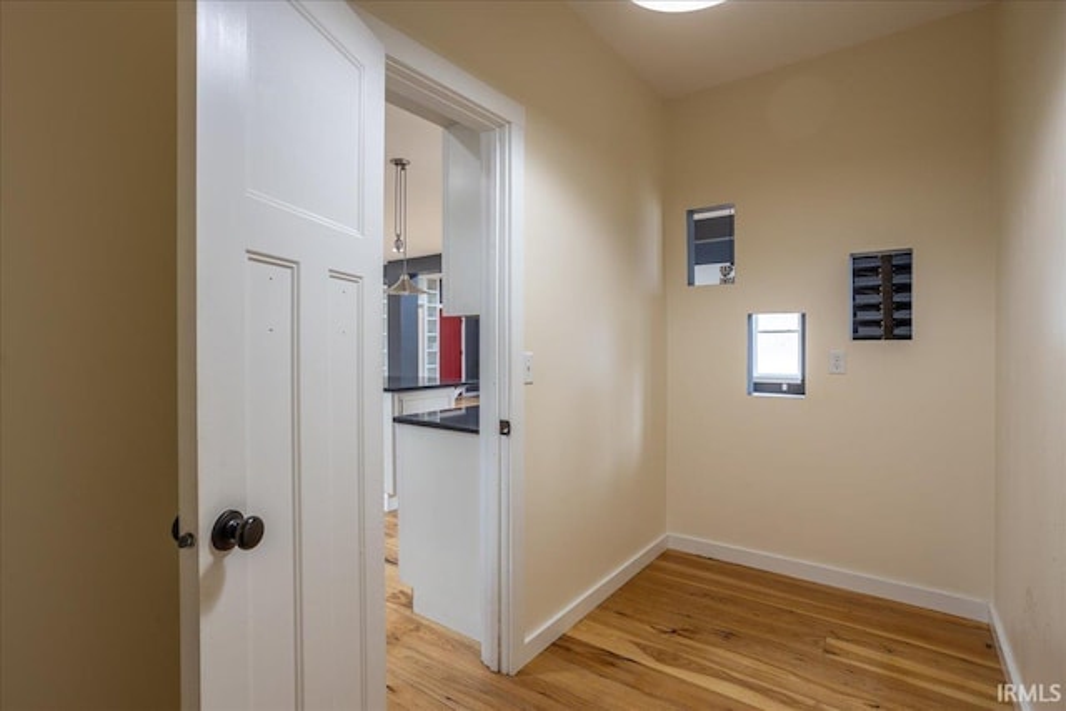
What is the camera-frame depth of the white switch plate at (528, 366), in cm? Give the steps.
Edges: (528, 351), (527, 385)
Actual span across the line of sight ~ 13.3 cm
Span in pixels = sqrt((528 - 527)**2 + (385 - 351)**2) = 34 px
Focal length ~ 520 px
Distance from the camera = focal length * actual span / span in pixels = 520 * 13.3 / 34 = 203.4 cm
